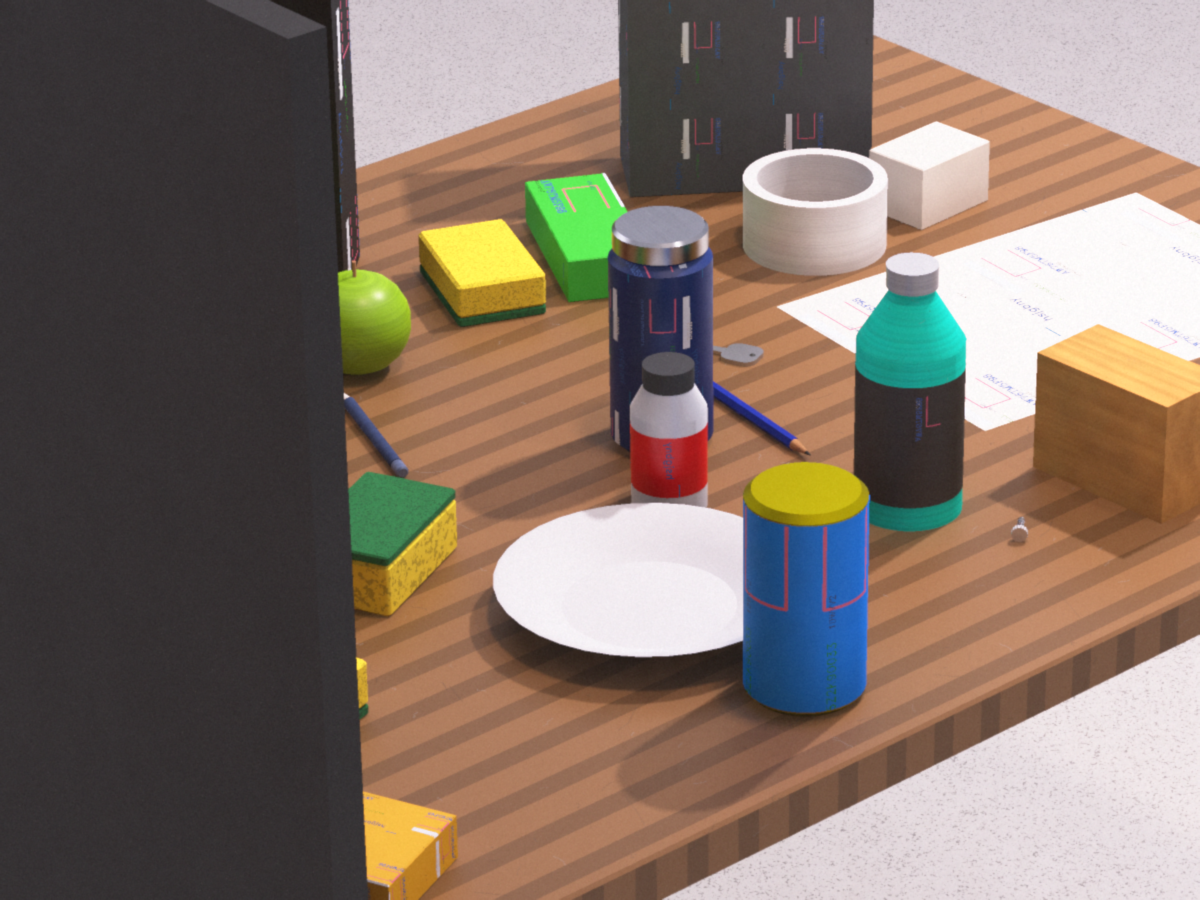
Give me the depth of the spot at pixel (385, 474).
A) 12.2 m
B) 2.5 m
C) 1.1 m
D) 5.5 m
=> B
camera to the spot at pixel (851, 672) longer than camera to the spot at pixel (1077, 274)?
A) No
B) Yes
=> A
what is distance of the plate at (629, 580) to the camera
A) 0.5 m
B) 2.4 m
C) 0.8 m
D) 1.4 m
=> B
